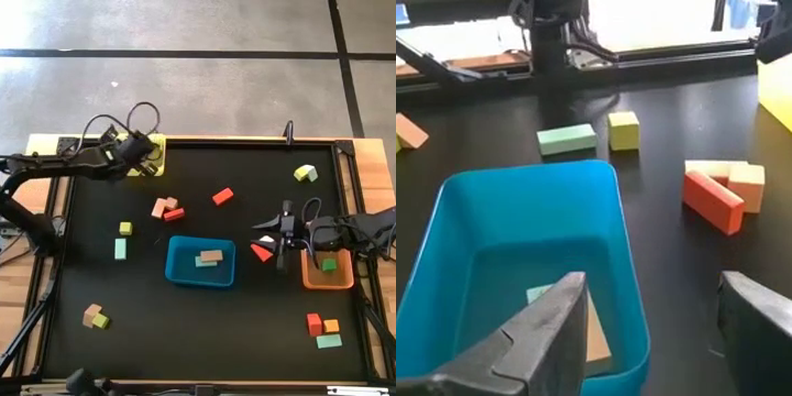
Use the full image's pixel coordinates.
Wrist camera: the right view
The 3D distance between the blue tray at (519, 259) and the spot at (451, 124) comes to 0.273 metres.
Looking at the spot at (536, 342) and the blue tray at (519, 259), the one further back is the blue tray at (519, 259).
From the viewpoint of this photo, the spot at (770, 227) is 0.370 metres away.
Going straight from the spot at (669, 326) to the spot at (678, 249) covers 0.078 metres.
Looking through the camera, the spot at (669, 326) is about 0.296 metres away.
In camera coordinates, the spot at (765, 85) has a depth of 0.536 metres.
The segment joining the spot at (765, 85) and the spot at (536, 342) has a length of 0.541 metres.
